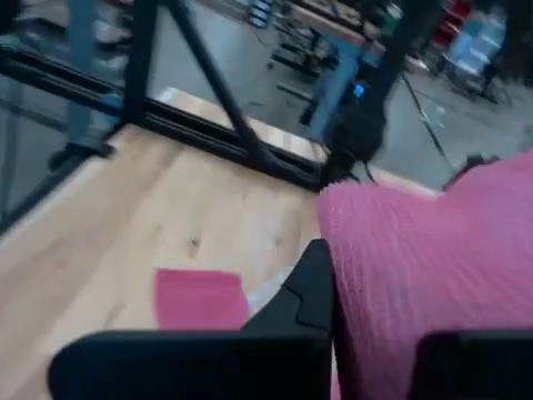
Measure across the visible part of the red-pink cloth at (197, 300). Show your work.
Real size ~ 10.1 cm
Edges: (154, 299), (247, 303)
Apparent size = sqrt((247 - 154)**2 + (303 - 299)**2) = 93 px
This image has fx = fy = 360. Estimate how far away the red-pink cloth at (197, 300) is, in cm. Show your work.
Depth = focal length * real size / apparent size = 360 * 10.1 / 93 = 39.1 cm
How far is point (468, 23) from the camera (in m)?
3.478
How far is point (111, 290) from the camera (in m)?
0.365
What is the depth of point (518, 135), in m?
4.481
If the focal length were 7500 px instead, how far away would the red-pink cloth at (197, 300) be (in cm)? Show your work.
Depth = focal length * real size / apparent size = 7500 * 10.1 / 93 = 814.5 cm
